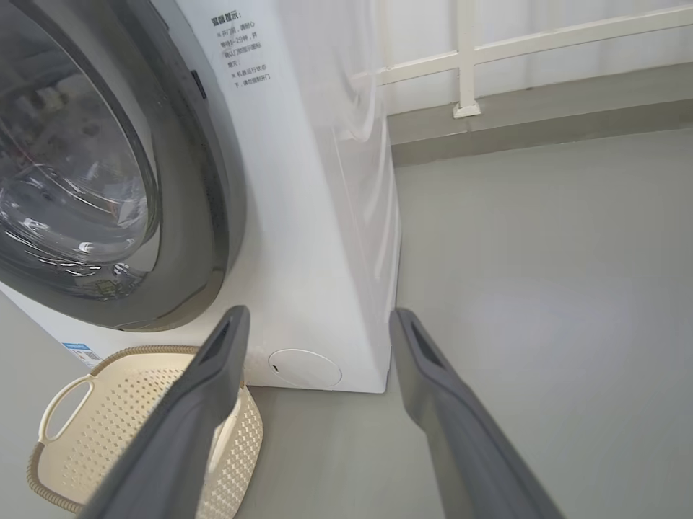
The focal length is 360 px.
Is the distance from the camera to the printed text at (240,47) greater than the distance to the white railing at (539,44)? no
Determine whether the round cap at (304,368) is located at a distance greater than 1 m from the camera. no
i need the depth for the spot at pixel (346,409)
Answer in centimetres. 48.8
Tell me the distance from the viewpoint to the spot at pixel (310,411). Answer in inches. 19.5
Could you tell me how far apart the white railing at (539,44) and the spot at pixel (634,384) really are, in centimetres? 76.8
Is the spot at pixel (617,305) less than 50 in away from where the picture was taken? yes
